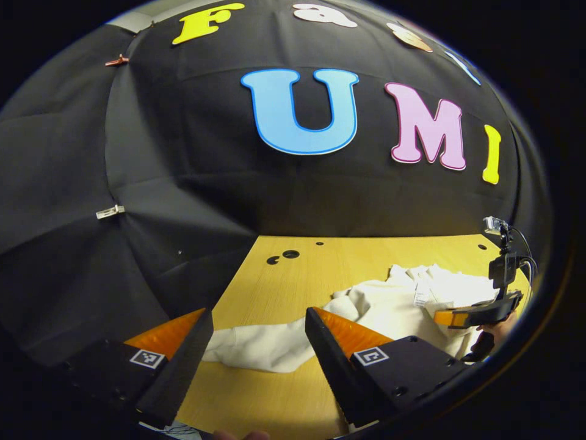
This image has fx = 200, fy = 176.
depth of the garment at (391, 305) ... 35.0 centimetres
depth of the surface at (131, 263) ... 45.6 centimetres
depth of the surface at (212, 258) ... 67.5 centimetres
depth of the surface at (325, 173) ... 57.6 centimetres
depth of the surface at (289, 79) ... 41.7 centimetres
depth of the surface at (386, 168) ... 55.1 centimetres
